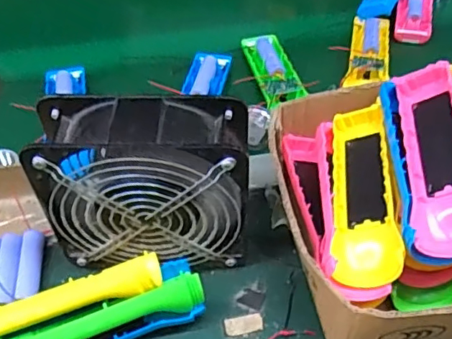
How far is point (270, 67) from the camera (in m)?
0.588
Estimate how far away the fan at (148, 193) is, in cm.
41.2
